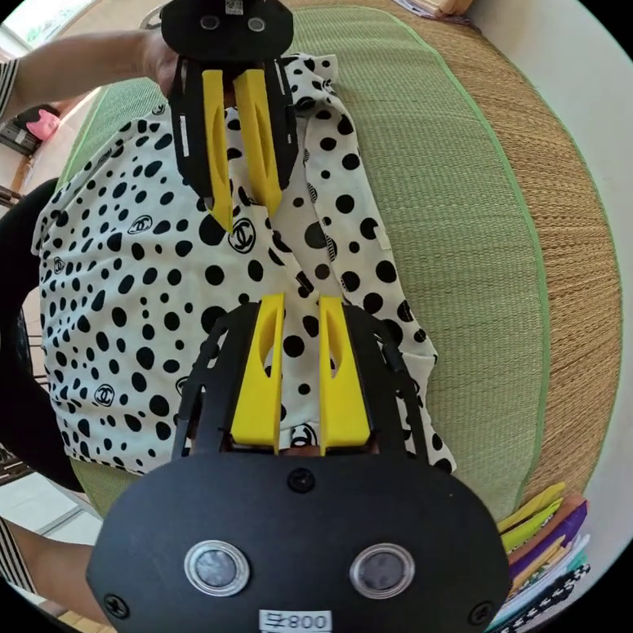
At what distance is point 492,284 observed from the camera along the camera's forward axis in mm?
173

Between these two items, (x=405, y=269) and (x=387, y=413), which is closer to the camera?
(x=387, y=413)

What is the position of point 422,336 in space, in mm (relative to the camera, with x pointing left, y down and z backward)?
(-82, 16, -166)

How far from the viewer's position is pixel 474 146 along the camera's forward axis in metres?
0.17

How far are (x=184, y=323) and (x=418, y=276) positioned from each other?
0.682 ft

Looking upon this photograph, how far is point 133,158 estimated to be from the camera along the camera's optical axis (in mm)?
186

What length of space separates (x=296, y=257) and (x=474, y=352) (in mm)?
175

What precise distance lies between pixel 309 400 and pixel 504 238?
0.23 meters

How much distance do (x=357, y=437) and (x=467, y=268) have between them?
7.14 inches

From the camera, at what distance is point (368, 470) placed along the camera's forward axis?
0.05m

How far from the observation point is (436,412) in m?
0.18

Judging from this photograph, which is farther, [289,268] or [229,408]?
[289,268]

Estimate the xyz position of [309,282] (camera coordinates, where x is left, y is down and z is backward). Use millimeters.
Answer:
(6, -26, -174)

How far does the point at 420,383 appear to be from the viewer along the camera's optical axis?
0.538 feet

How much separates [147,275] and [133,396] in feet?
0.42

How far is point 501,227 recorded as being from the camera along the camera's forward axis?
169 mm

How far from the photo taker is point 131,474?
0.585 feet

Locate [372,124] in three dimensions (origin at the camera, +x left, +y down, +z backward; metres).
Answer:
(-0.059, -0.191, -0.176)

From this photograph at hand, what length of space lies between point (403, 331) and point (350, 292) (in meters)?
0.05

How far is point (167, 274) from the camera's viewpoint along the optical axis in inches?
7.25

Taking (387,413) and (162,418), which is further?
(162,418)
